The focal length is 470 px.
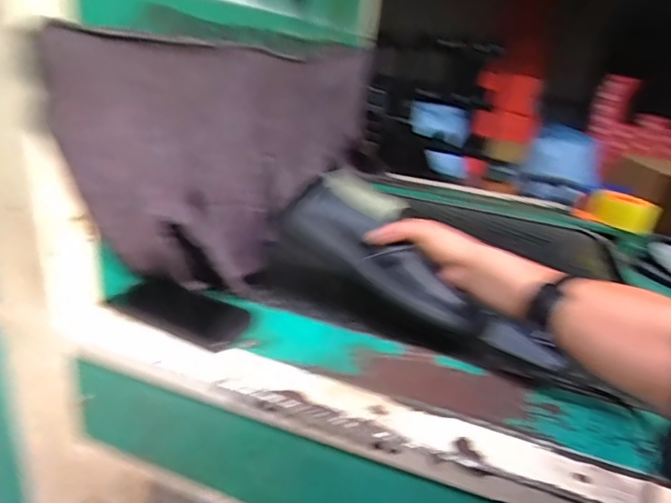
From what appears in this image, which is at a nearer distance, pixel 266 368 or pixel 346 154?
pixel 266 368

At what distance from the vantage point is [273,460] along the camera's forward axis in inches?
18.36

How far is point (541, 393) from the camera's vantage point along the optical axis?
0.483 m

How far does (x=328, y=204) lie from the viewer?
58.9 cm

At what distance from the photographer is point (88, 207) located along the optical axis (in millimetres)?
496

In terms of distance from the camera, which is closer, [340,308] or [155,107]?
[155,107]

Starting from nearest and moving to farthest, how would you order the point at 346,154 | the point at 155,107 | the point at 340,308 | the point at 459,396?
the point at 459,396
the point at 155,107
the point at 340,308
the point at 346,154

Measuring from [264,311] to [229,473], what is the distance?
177mm

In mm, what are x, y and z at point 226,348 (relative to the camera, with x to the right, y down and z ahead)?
(-114, 102, 497)

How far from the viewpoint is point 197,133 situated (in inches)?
24.49

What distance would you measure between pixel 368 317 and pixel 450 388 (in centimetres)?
17.0

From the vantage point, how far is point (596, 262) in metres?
1.050

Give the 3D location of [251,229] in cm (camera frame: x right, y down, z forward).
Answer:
(-12.8, -3.3, 72.3)

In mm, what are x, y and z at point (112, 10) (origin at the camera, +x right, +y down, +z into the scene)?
(-222, -240, 473)

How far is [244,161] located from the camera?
73.2cm

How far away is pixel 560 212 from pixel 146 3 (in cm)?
106.4

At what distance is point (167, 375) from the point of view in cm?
46.5

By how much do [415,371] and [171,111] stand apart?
1.342ft

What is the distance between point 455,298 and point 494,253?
2.62 inches

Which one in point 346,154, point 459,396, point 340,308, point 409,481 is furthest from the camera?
point 346,154

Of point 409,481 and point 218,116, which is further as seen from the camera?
point 218,116

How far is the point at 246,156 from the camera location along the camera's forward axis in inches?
29.01

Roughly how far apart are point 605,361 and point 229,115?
0.562 meters
